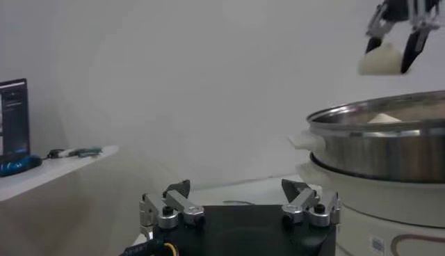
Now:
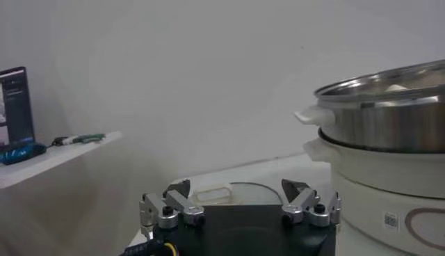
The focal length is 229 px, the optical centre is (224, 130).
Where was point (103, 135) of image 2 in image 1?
[100, 149]
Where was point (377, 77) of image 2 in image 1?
[366, 105]
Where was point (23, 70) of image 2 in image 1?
[24, 82]
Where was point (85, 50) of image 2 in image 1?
[87, 65]
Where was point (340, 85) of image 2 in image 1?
[331, 111]
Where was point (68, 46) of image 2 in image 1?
[70, 61]
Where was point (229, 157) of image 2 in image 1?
[223, 175]
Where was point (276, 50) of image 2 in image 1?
[272, 73]
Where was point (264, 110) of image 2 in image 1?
[259, 129]
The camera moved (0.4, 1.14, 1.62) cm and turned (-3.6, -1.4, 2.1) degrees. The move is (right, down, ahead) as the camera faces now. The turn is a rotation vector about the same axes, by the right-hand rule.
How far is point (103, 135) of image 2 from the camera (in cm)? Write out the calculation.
Match in image 1: (100, 149)
Lens distortion: small
Corrected for the turn = (100, 149) rotated by (3.6, 1.4, -2.1) degrees = (108, 139)
Disparity in x = 108 − 103 = 5 px, too small to triangulate
Depth ≈ 57.9 cm
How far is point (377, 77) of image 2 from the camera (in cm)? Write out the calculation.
Match in image 1: (366, 105)
Lens distortion: small
Corrected for the turn = (366, 105) rotated by (3.6, 1.4, -2.1) degrees = (374, 84)
Disparity in y = 84 − 77 = 7 px, too small to triangulate
Depth ≈ 46.1 cm
